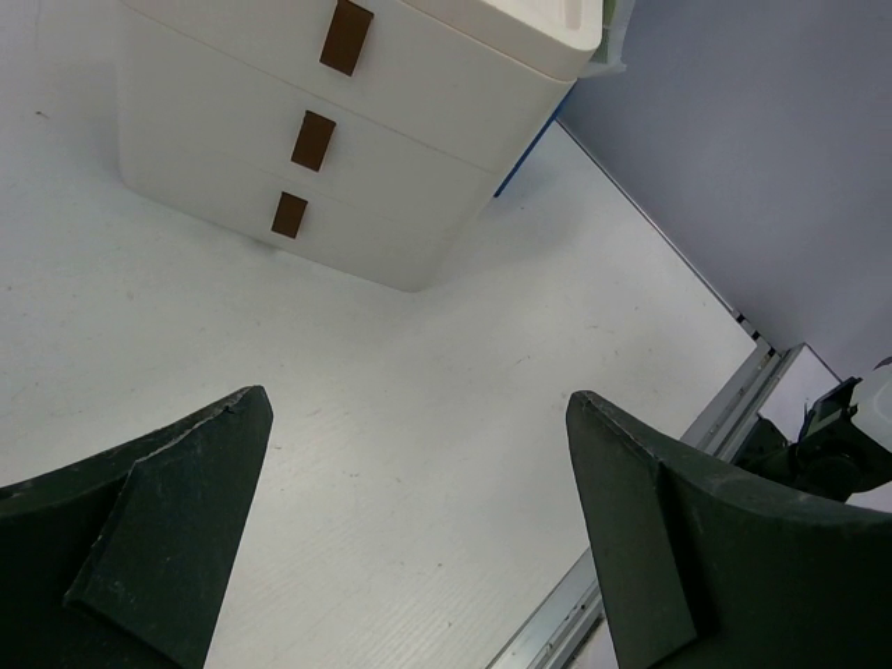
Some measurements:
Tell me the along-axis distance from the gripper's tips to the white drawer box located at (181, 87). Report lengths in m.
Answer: Estimated 0.260 m.
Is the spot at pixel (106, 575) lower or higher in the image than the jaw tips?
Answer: In the image, the spot at pixel (106, 575) appears lower than the jaw tips.
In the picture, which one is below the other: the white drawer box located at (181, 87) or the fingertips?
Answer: In the picture, the fingertips are below the white drawer box located at (181, 87).
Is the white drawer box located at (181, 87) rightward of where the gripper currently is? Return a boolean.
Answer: false
